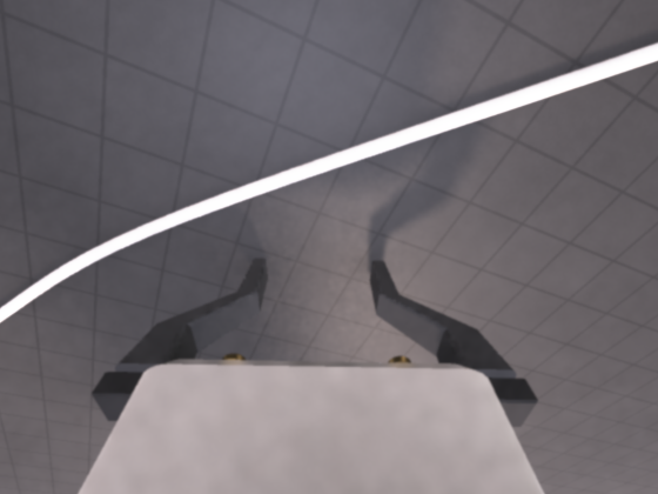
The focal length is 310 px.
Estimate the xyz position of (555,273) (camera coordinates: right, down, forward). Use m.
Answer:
(0.089, 0.009, 0.124)

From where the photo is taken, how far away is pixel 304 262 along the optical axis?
0.116 meters

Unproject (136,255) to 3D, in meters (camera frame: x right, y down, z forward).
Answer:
(-0.070, 0.002, 0.111)

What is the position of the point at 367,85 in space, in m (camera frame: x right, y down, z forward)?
(0.010, -0.044, 0.080)

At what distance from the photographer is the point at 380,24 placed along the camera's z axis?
0.072 m

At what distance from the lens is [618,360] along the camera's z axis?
0.529ft

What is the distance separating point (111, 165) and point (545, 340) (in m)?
0.190

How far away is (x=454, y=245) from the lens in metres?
0.114

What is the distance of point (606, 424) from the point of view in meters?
0.201

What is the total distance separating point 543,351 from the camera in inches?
6.08

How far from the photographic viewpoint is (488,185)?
100 mm

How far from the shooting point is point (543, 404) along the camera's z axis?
7.26 inches

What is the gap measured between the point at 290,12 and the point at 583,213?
11.3 cm

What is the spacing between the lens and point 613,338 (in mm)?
150
